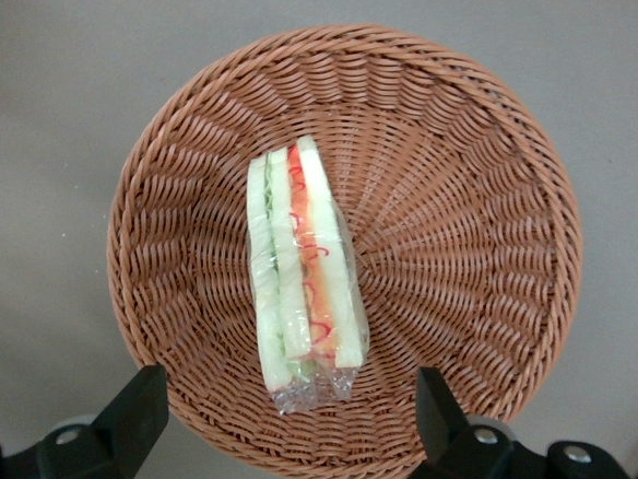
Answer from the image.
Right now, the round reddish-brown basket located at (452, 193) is 18.0 cm from the gripper tips.
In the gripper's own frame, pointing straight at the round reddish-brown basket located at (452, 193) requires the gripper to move up.
